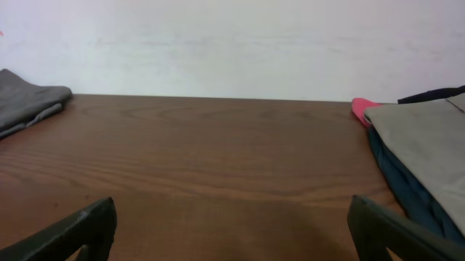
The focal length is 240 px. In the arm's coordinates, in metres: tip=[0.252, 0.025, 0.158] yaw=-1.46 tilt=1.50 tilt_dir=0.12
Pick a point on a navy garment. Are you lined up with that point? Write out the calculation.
Navy garment: at (425, 211)
Where the gripper would land if lowered vertically: below the image
Error right in the image ~ 0.232 m
Error up in the image ~ 0.140 m
Image right, in the arm's axes = (cos(yaw), sin(yaw)) = (cos(-1.46), sin(-1.46)) = (0.111, -0.994)
Image up, in the arm's axes = (-sin(yaw), cos(yaw)) = (0.994, 0.111)
Move = error right * image right + error up * image up = 0.232 * (0.111, -0.994) + 0.140 * (0.994, 0.111) = (0.165, -0.215) m
Target = tip + move = (0.252, 0.025) + (0.165, -0.215) = (0.417, -0.190) m
Length of the move = sqrt(0.165**2 + (-0.215)**2) = 0.271 m
Lined up (within 0.02 m)? 0.271 >= 0.02, so no
